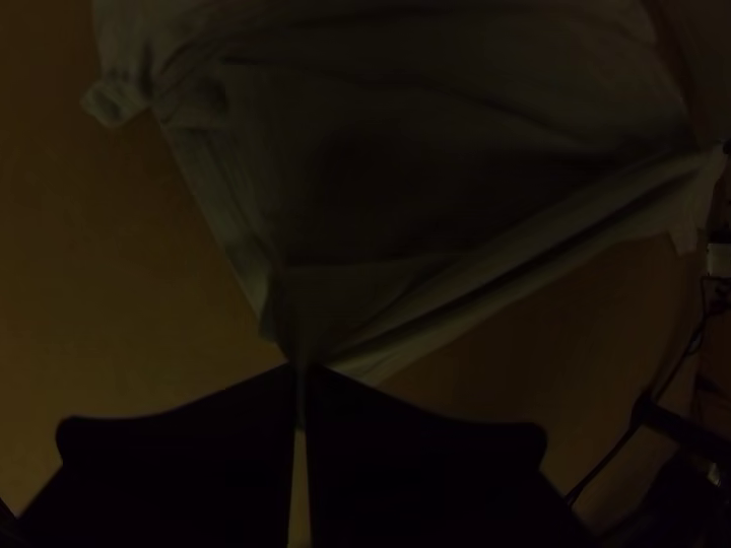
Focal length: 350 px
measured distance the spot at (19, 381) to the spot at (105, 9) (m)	0.237
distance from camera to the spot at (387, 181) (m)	0.166
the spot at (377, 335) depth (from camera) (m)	0.166
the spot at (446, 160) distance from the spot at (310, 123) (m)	0.072
